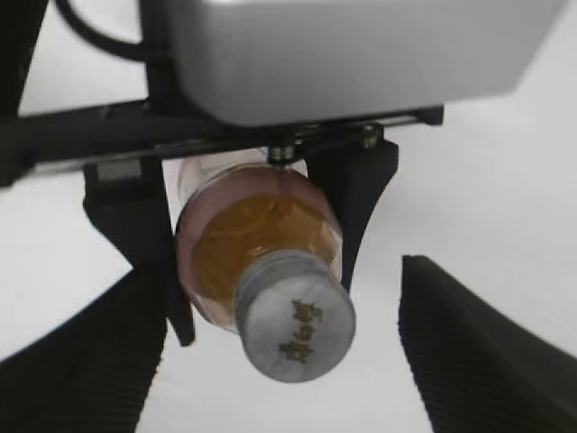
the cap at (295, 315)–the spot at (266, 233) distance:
0.04 m
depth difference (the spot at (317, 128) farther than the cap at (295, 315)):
0.05 m
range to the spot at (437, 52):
0.08 m
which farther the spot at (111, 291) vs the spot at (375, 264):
the spot at (375, 264)
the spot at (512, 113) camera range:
0.35 m
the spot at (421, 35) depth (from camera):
0.07 m
